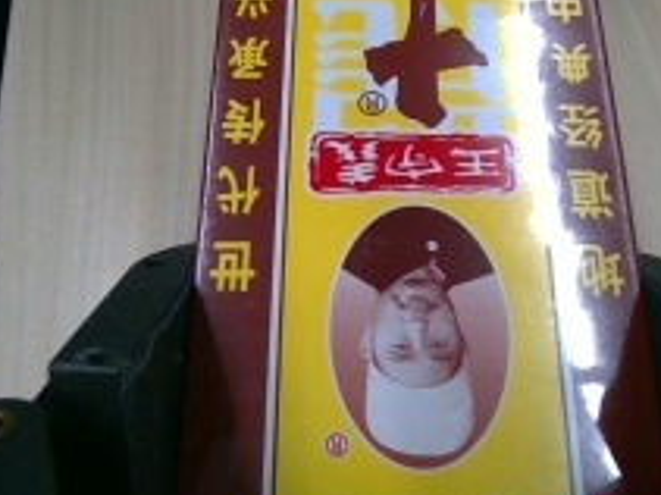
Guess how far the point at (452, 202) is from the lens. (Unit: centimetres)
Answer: 8.1 centimetres.
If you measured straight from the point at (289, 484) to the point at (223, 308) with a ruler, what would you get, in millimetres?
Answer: 20 millimetres.
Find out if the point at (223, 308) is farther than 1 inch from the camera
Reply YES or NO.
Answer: YES.
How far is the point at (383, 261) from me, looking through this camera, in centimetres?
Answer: 7.8 centimetres.
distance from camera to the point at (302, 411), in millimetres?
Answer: 73 millimetres.
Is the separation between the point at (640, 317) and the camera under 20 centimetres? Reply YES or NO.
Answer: YES.
